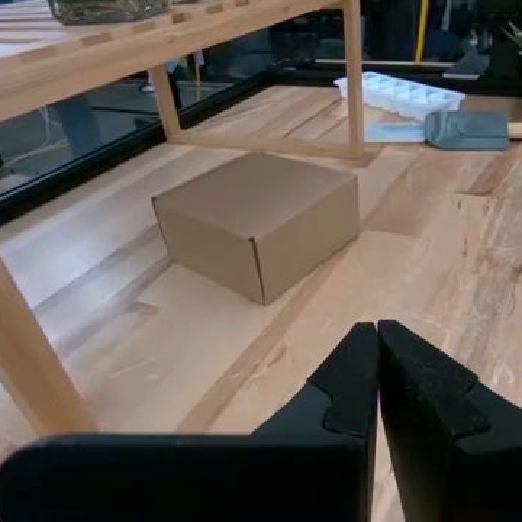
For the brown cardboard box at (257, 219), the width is 14 cm.
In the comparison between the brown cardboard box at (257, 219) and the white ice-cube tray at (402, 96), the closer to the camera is the brown cardboard box.
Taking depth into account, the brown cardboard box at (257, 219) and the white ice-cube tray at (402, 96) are 40 cm apart.
